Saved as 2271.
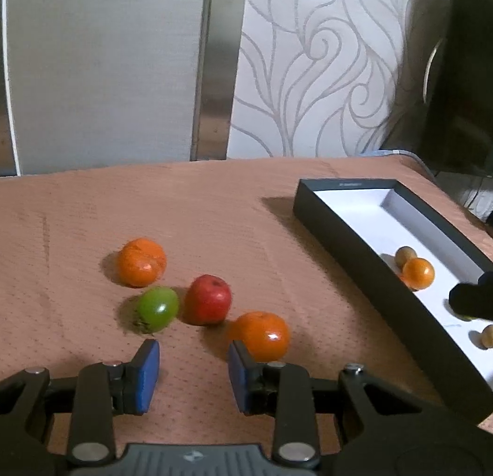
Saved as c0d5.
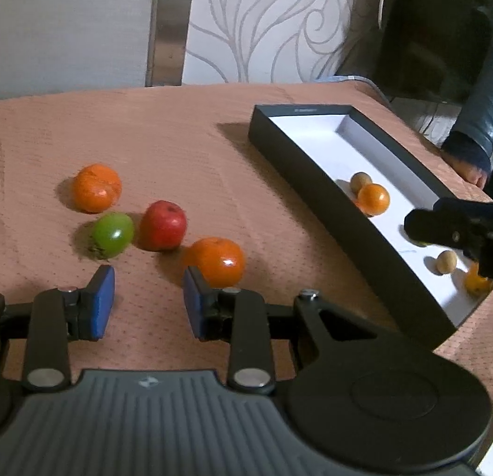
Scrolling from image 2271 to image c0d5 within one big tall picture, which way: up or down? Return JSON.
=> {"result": "down"}
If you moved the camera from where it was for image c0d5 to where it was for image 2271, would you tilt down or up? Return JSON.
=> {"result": "up"}
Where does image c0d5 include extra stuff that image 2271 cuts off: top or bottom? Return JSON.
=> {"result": "bottom"}
